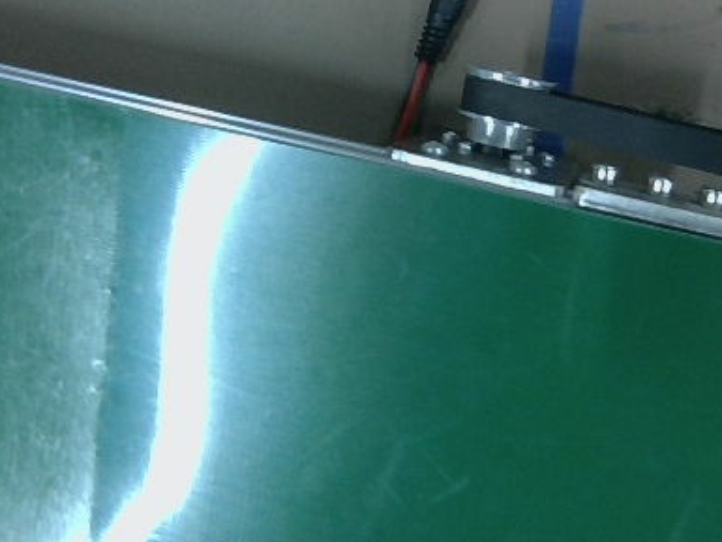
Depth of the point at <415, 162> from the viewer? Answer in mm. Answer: Roughly 230 mm.
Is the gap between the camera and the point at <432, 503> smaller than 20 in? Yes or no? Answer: Yes.
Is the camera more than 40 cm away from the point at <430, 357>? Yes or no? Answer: No.
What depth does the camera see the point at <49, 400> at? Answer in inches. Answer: Roughly 11.1 in.
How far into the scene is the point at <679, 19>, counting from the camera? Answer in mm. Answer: Roughly 266 mm.
